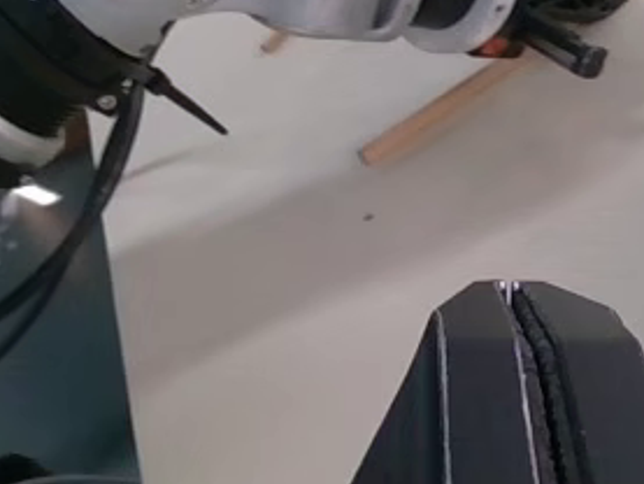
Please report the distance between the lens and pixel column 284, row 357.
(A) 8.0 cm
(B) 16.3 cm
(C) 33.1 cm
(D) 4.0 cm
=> (C) 33.1 cm
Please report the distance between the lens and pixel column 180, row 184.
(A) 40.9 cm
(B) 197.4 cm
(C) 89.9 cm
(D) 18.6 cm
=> (A) 40.9 cm
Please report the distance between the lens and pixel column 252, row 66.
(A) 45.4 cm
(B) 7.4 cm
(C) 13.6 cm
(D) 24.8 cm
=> (A) 45.4 cm
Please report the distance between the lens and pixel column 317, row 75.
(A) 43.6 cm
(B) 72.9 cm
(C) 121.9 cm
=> (A) 43.6 cm
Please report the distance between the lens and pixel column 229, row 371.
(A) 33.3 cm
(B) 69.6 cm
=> (A) 33.3 cm
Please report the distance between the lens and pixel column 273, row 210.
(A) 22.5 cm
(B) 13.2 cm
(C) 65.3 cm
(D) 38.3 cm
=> (D) 38.3 cm
